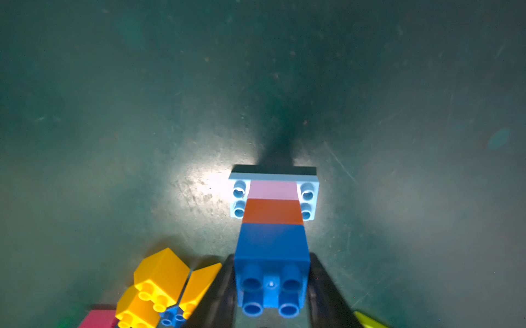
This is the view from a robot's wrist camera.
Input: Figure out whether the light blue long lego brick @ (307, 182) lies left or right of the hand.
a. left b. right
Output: b
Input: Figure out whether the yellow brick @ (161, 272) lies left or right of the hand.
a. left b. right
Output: a
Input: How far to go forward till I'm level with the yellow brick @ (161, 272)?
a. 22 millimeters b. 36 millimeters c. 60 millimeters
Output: b
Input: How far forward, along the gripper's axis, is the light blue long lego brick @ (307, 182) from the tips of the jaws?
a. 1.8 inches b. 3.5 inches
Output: a
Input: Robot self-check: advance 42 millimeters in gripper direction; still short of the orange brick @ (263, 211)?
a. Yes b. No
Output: b
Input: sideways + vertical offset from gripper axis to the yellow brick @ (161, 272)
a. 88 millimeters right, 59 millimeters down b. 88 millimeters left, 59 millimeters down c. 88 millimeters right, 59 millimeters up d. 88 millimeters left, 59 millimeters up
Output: b
